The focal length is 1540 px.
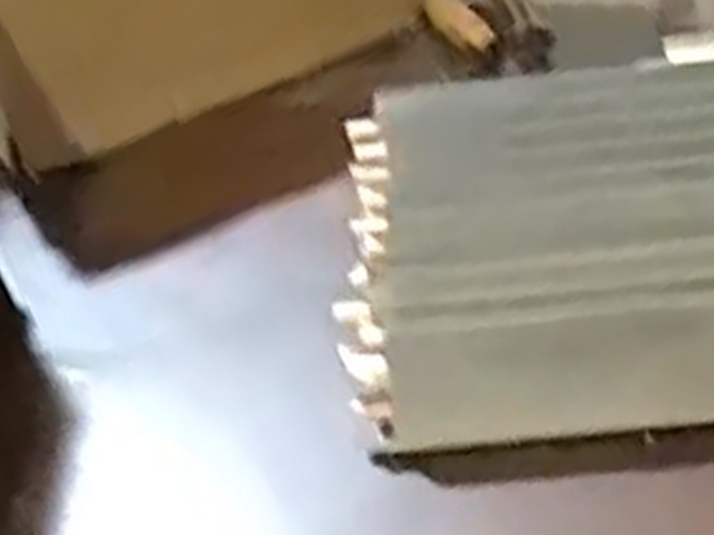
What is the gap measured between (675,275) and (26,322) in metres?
0.31

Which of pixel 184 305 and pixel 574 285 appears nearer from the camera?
pixel 574 285

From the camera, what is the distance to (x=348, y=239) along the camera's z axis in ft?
2.45

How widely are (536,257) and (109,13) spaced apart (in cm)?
27.9

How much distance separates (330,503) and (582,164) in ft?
0.67

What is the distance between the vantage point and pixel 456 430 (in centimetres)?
65.7

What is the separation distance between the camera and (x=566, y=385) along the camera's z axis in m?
0.66

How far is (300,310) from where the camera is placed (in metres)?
0.73

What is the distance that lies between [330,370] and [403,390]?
0.06 metres

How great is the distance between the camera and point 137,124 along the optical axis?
0.84 metres

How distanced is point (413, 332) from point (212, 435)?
0.354ft

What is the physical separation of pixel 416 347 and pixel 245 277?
0.13m

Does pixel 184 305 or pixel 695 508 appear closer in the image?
pixel 695 508

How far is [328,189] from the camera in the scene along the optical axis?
0.78 meters

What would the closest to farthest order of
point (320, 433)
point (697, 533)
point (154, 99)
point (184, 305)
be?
point (697, 533)
point (320, 433)
point (184, 305)
point (154, 99)

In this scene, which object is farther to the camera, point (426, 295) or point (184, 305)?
point (184, 305)

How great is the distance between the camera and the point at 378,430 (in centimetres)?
66.8

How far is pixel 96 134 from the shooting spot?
82.5 cm

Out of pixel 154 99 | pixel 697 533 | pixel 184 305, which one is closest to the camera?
pixel 697 533

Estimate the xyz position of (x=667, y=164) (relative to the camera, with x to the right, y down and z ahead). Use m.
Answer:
(0.146, -0.048, 0.721)

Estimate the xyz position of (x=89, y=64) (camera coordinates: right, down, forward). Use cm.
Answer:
(-14.0, -10.6, 81.9)

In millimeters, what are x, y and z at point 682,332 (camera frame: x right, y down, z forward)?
(139, 28, 652)

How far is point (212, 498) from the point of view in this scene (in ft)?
2.18
